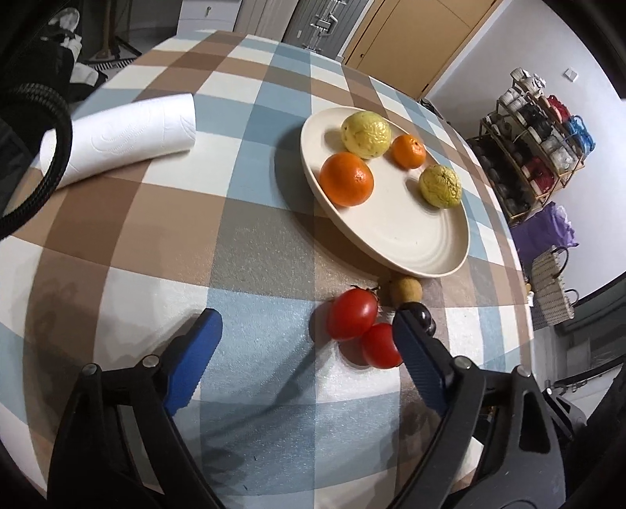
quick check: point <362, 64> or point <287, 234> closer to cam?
Looks like point <287, 234>.
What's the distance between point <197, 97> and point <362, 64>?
It comes to 82.0 inches.
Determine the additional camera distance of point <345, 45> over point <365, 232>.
About 49.1 inches further away.
